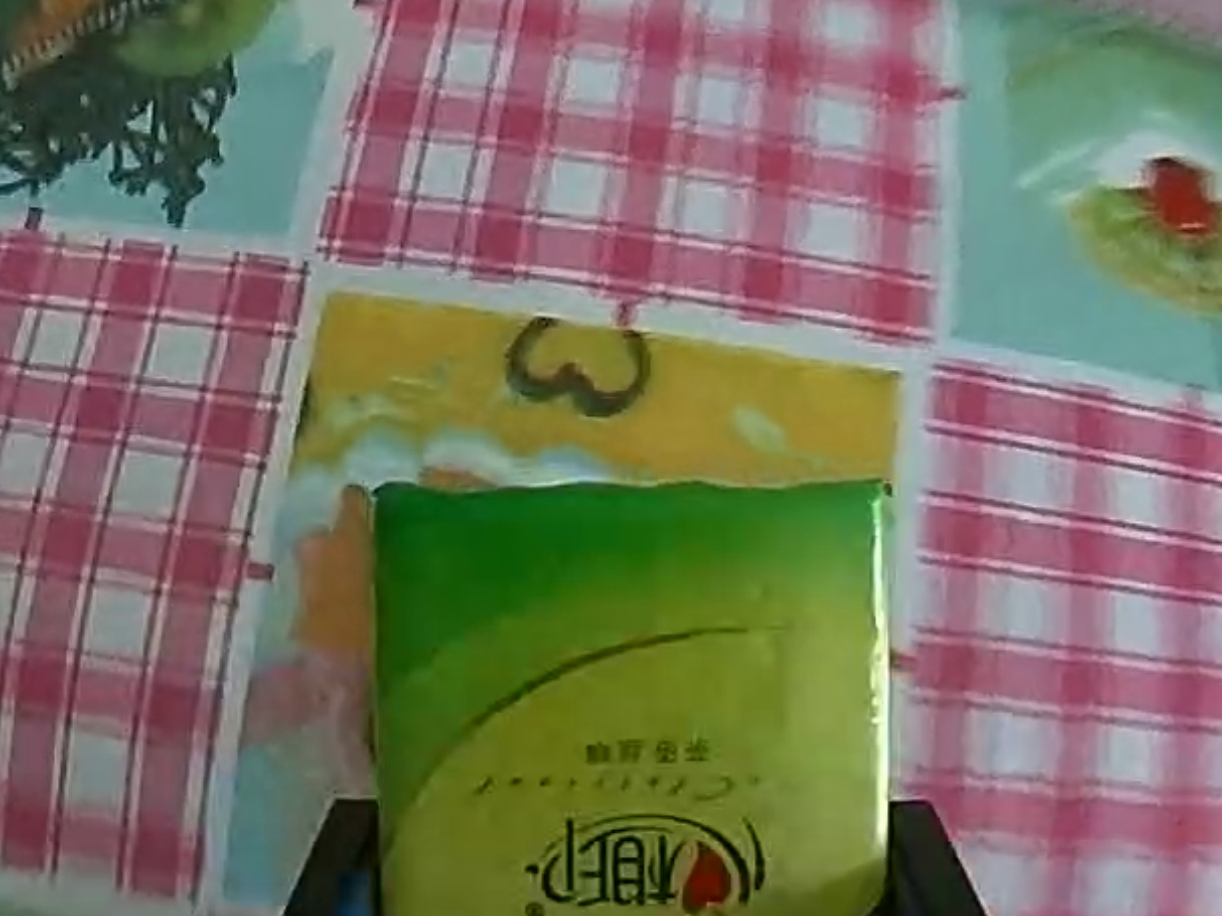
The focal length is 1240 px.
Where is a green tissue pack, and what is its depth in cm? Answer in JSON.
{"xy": [631, 693], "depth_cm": 10.2}
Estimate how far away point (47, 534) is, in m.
0.21
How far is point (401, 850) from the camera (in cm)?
10.3
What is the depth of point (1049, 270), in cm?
24.6
